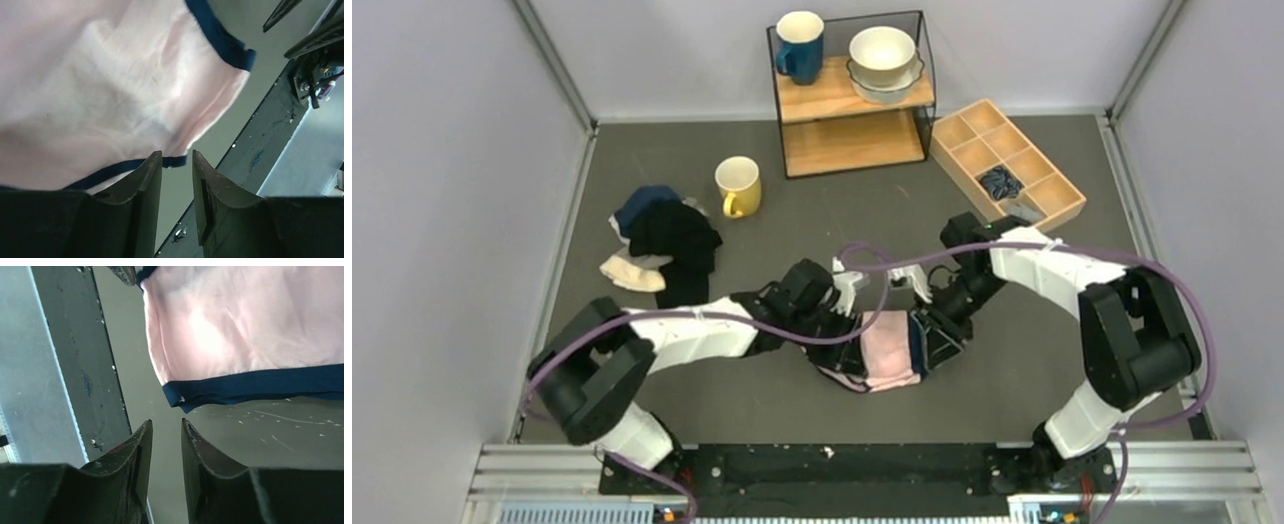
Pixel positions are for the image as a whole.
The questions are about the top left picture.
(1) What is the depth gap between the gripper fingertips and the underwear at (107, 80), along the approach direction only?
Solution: 0.7 in.
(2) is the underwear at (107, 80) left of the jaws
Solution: Yes
